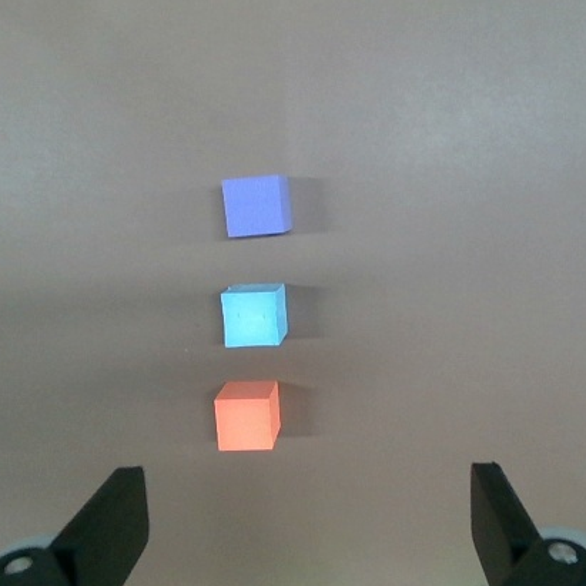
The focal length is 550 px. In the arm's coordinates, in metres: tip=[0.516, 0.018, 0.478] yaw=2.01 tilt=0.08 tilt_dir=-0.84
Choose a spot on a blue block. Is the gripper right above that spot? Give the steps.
Blue block: at (254, 314)
Going straight down, the gripper lands at: (364, 266)
Offset right in the image ≈ -0.115 m
Offset up in the image ≈ -0.042 m
Image right, in the arm's axes = (cos(yaw), sin(yaw)) = (cos(2.01), sin(2.01)) = (-0.425, 0.905)
Image up, in the arm's axes = (-sin(yaw), cos(yaw)) = (-0.905, -0.425)
Move = offset right · image right + offset up · image up = -0.115 · (-0.425, 0.905) + (-0.042) · (-0.905, -0.425) = (0.087, -0.086) m
Target = tip + move = (0.516, 0.018) + (0.087, -0.086) = (0.603, -0.068) m
Length of the move = √(0.087² + (-0.086)²) = 0.122 m
Lined up (within 0.02 m)? 0.122 ≥ 0.02, so no
